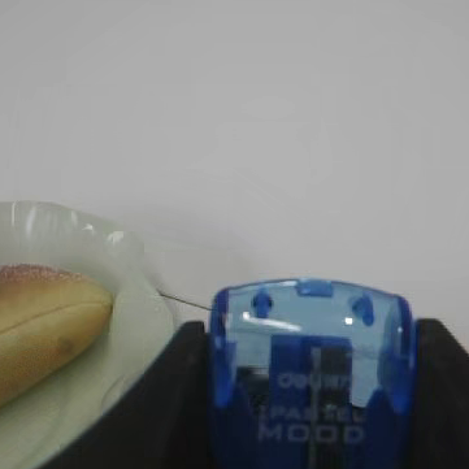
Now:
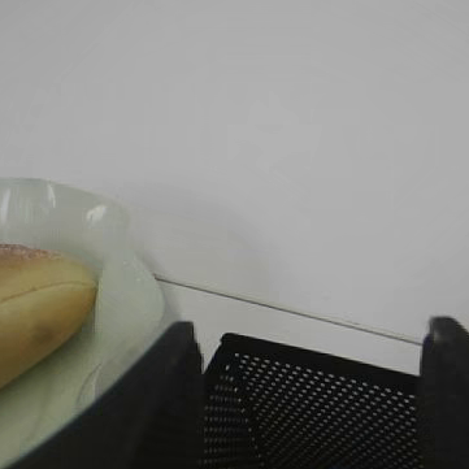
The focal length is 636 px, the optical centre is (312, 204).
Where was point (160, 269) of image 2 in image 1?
[165, 286]
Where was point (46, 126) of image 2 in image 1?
[61, 147]
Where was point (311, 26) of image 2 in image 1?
[308, 59]
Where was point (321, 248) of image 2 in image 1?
[310, 274]
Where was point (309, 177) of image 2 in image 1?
[302, 207]
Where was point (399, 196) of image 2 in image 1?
[381, 229]
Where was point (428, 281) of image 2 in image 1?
hidden
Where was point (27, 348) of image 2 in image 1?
[52, 358]
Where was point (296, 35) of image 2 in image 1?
[295, 68]
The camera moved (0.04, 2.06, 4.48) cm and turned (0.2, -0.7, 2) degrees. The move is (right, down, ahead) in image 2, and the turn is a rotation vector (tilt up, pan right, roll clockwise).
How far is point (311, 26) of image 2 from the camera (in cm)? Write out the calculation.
In image 1: (308, 59)
Lens distortion: small
With the camera's turn undone = (308, 59) rotated by (-0.2, 0.7, -2) degrees = (311, 61)
Shift in y = 61 − 26 = 35 px
Pixels from centre = 61 − 204 = -143 px
Depth = (focal length × move down − pixels from centre × move ahead) / shift = (636 × 2.06 − (-143) × 4.48) / 35 = (1310.16 − (-640.64)) / 35 = 1950.8 / 35 = 55.7 cm
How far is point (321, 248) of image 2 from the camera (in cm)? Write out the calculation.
In image 1: (310, 274)
Lens distortion: small
With the camera's turn undone = (310, 274) rotated by (-0.2, 0.7, -2) degrees = (320, 276)
Shift in y = 276 − 248 = 28 px
Pixels from centre = 276 − 204 = 72 px
Depth = (focal length × move down − pixels from centre × move ahead) / shift = (636 × 2.06 − 72 × 4.48) / 28 = (1310.16 − 322.56) / 28 = 987.6 / 28 = 35.3 cm
